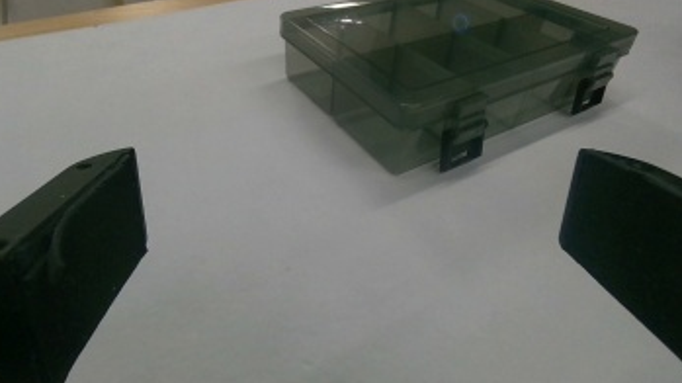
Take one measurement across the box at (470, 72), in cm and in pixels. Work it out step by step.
Physical size ≈ 21.3 cm
Edge pixels: (310, 100), (632, 45)
Apparent size = √((632 − 310)² + (100 − 45)²) = 327 px
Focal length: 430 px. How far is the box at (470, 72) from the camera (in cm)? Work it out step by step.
Depth = focal length × physical size ÷ apparent size = 430 × 21.3 ÷ 327 = 28.0 cm
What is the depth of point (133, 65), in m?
0.321
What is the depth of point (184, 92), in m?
0.292
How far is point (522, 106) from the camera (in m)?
0.251
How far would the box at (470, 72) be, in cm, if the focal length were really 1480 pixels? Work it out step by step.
Depth = focal length × physical size ÷ apparent size = 1480 × 21.3 ÷ 327 = 96.4 cm
